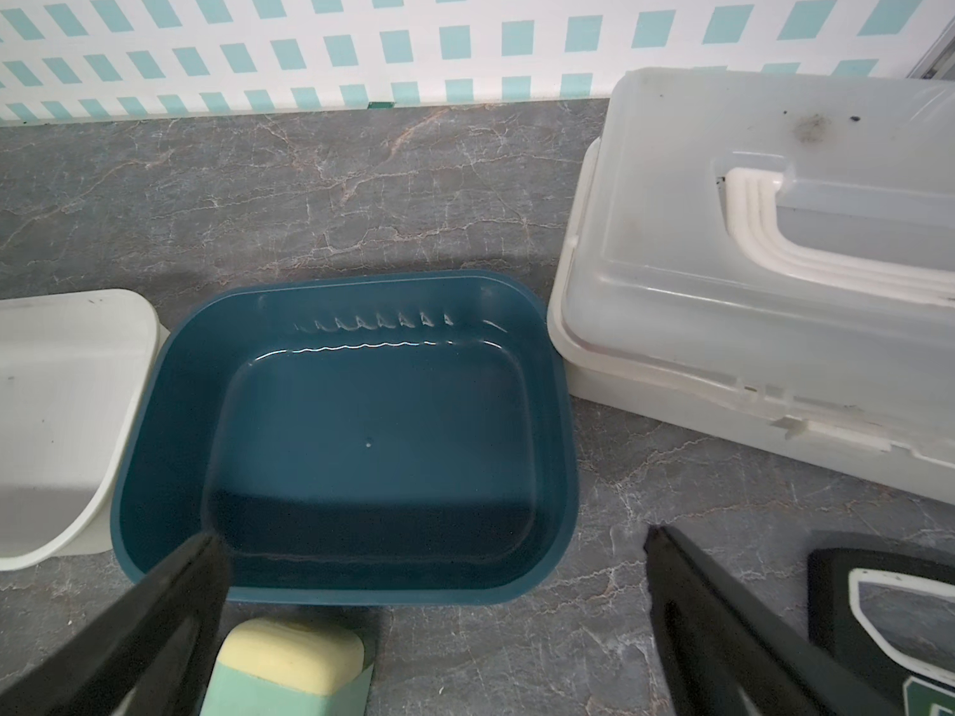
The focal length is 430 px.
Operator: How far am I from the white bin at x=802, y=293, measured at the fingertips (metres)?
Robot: 0.168 metres.
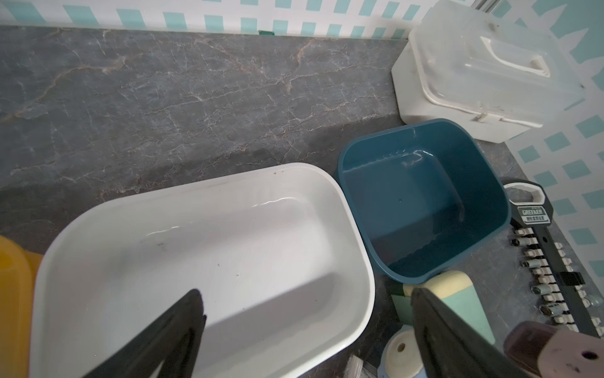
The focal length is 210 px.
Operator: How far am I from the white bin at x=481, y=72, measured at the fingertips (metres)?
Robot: 0.369 metres.
